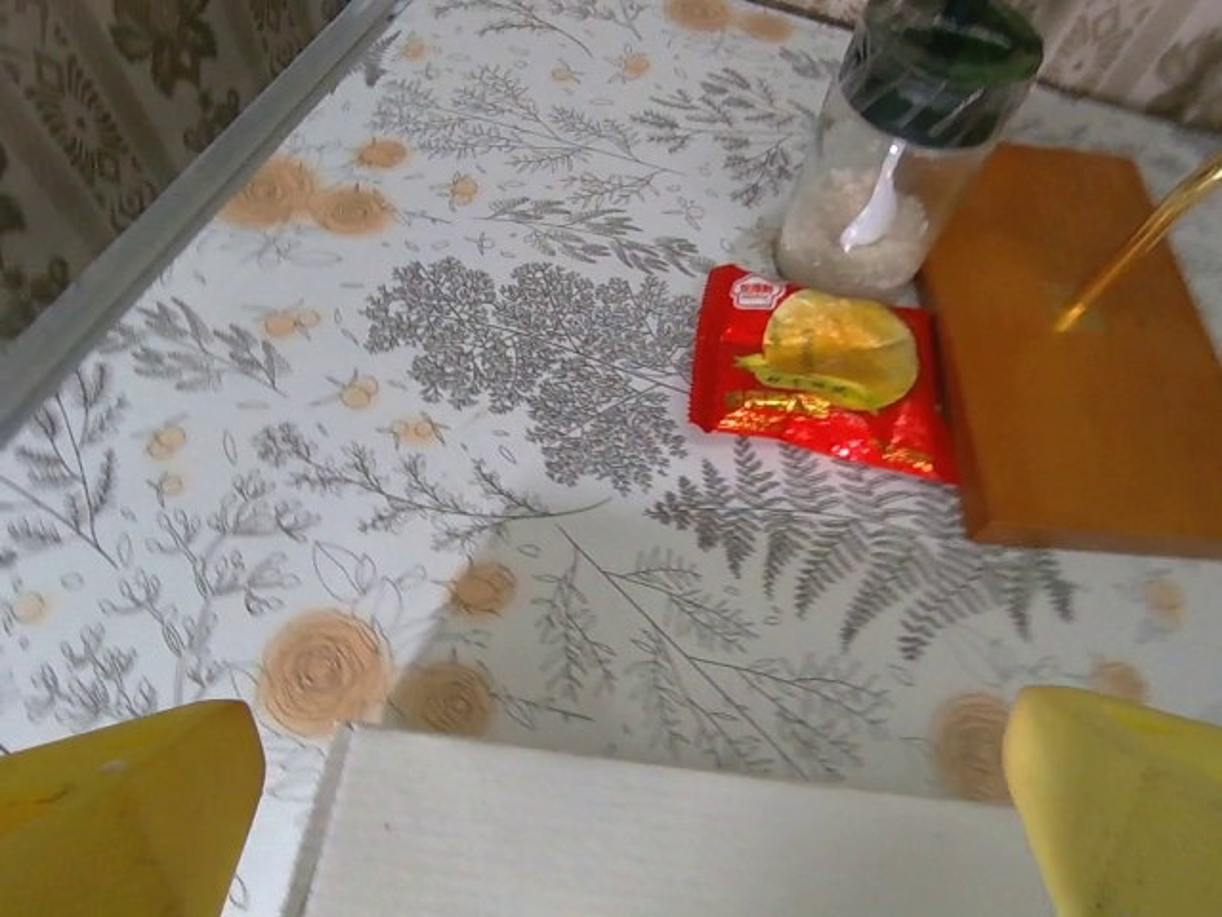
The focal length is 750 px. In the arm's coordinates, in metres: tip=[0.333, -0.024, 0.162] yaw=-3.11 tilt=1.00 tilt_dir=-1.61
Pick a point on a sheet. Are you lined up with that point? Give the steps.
Sheet: at (650, 841)
Spot straight below the gripper: (580, 822)
Error right in the picture ≈ 0.018 m
Error up in the picture ≈ -0.005 m
Picture right, in the arm's axes = (cos(yaw), sin(yaw)) = (cos(-3.11), sin(-3.11)) = (-1.000, -0.032)
Picture up, in the arm's axes = (-sin(yaw), cos(yaw)) = (0.032, -1.000)
Move = error right × picture right + error up × picture up = 0.018 × (-1.000, -0.032) + (-0.005) × (0.032, -1.000) = (-0.018, 0.004) m
Goal = tip + move = (0.333, -0.024) + (-0.018, 0.004) = (0.315, -0.020) m
Length of the move = √((-0.018)² + 0.004²) = 0.018 m
Lined up (within 0.02 m)? 0.018 < 0.02, so yes
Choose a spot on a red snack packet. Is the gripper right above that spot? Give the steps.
Red snack packet: at (821, 373)
Spot straight below the gripper: (580, 822)
Error right in the picture ≈ 0.090 m
Error up in the picture ≈ 0.156 m
Picture right, in the arm's axes = (cos(yaw), sin(yaw)) = (cos(-3.11), sin(-3.11)) = (-1.000, -0.032)
Picture up, in the arm's axes = (-sin(yaw), cos(yaw)) = (0.032, -1.000)
Move = error right × picture right + error up × picture up = 0.090 × (-1.000, -0.032) + 0.156 × (0.032, -1.000) = (-0.085, -0.159) m
Goal = tip + move = (0.333, -0.024) + (-0.085, -0.159) = (0.248, -0.183) m
Length of the move = √((-0.085)² + (-0.159)²) = 0.180 m
Lined up (within 0.02 m)? 0.180 ≥ 0.02, so no
